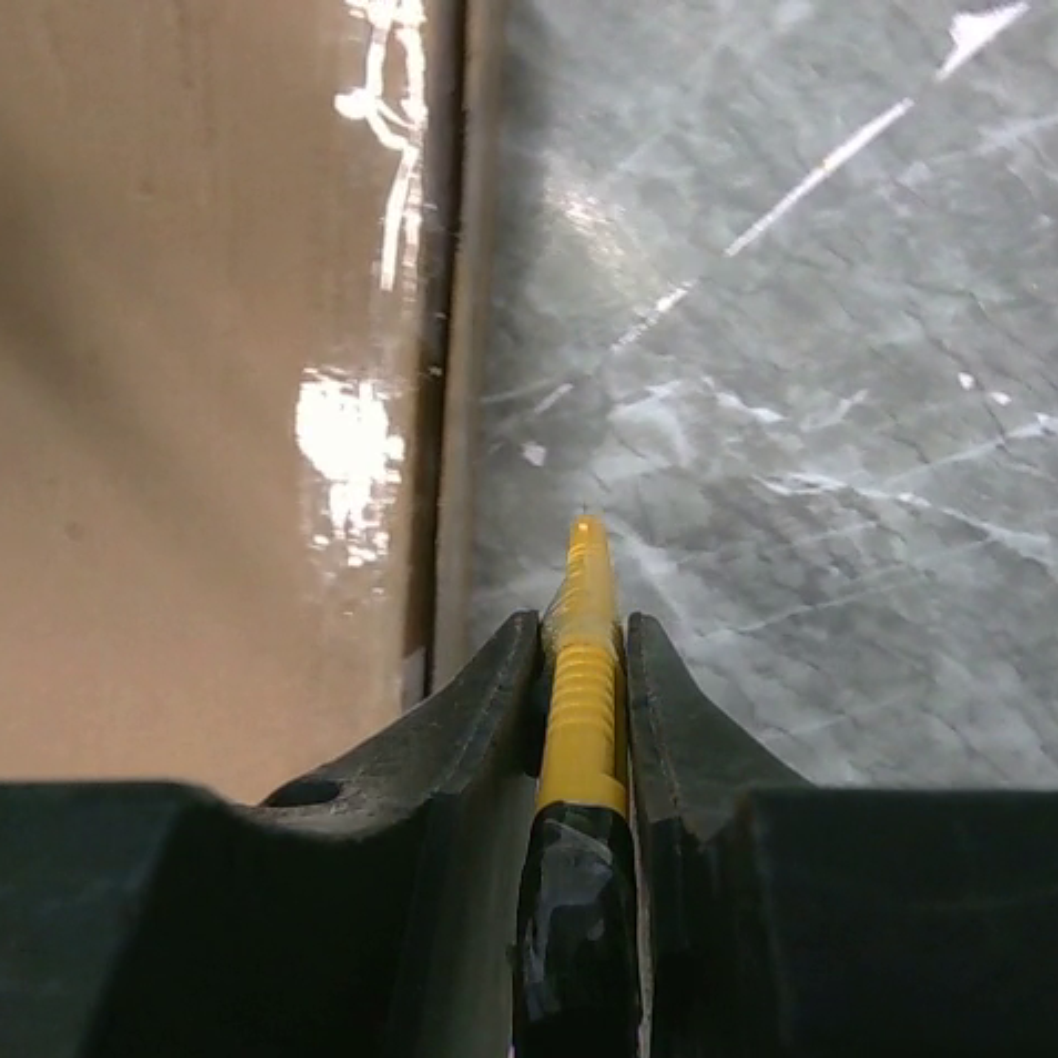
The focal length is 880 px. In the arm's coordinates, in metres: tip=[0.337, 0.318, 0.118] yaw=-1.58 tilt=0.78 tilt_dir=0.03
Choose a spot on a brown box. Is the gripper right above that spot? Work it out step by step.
Brown box: pixel (176, 375)
Spot straight below the gripper: (582, 635)
Error right in the picture ≈ -0.094 m
Error up in the picture ≈ 0.048 m
Picture right, in the arm's axes = (cos(yaw), sin(yaw)) = (cos(-1.58), sin(-1.58)) = (-0.009, -1.000)
Picture up, in the arm's axes = (-sin(yaw), cos(yaw)) = (1.000, -0.009)
Move = error right × picture right + error up × picture up = -0.094 × (-0.009, -1.000) + 0.048 × (1.000, -0.009) = (0.049, 0.094) m
Goal = tip + move = (0.337, 0.318) + (0.049, 0.094) = (0.386, 0.412) m
Length of the move = √(0.049² + 0.094²) = 0.106 m
Lined up (within 0.02 m)? 0.106 ≥ 0.02, so no
